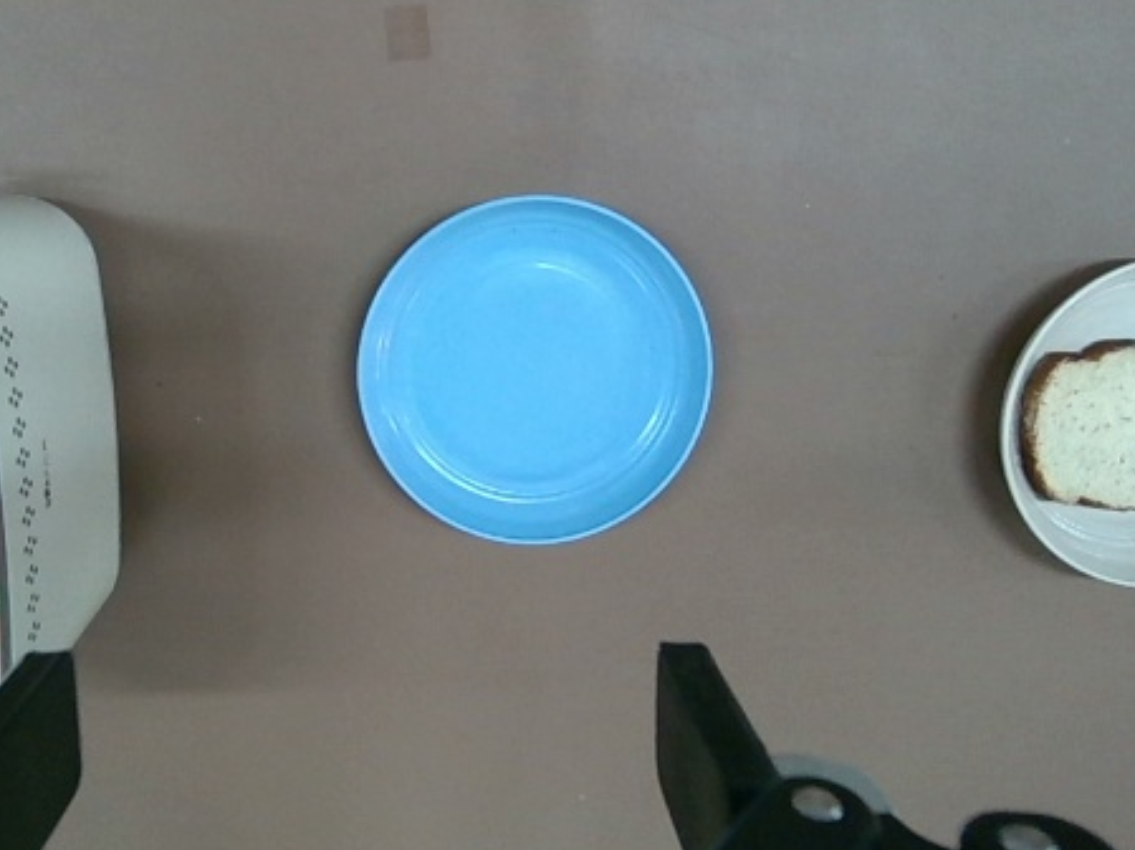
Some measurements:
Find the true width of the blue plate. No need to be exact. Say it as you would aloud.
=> one hundred ninety-seven millimetres
